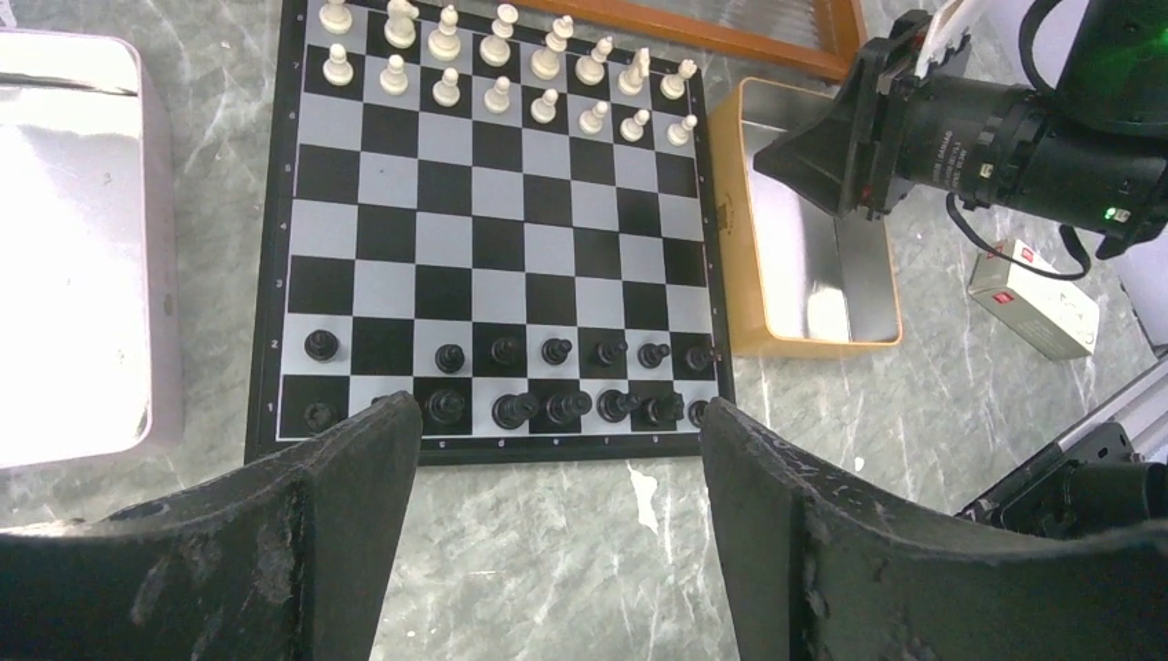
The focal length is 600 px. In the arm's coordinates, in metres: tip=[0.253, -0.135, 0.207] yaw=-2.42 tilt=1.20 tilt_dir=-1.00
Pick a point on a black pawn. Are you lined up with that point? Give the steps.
Black pawn: at (322, 343)
Spot straight below the gripper: (445, 456)
Gap right in the image ~ -0.066 m
Gap up in the image ~ 0.051 m
Image right, in the arm's axes = (cos(yaw), sin(yaw)) = (cos(-2.42), sin(-2.42)) = (-0.751, -0.661)
Image up, in the arm's axes = (-sin(yaw), cos(yaw)) = (0.661, -0.751)
Move = gap right * image right + gap up * image up = -0.066 * (-0.751, -0.661) + 0.051 * (0.661, -0.751) = (0.083, 0.005) m
Goal = tip + move = (0.253, -0.135) + (0.083, 0.005) = (0.336, -0.130) m
Distance to move = sqrt(0.083**2 + 0.005**2) = 0.083 m
Lined up (within 0.02 m)? 0.083 >= 0.02, so no
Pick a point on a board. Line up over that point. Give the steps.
Board: at (473, 226)
Spot straight below the gripper: (445, 456)
Gap right in the image ~ 0.006 m
Gap up in the image ~ 0.132 m
Image right, in the arm's axes = (cos(yaw), sin(yaw)) = (cos(-2.42), sin(-2.42)) = (-0.751, -0.661)
Image up, in the arm's axes = (-sin(yaw), cos(yaw)) = (0.661, -0.751)
Move = gap right * image right + gap up * image up = 0.006 * (-0.751, -0.661) + 0.132 * (0.661, -0.751) = (0.083, -0.103) m
Goal = tip + move = (0.253, -0.135) + (0.083, -0.103) = (0.336, -0.238) m
Distance to move = sqrt(0.083**2 + (-0.103)**2) = 0.132 m
Lined up to begin with (within 0.02 m)? 0.132 >= 0.02, so no
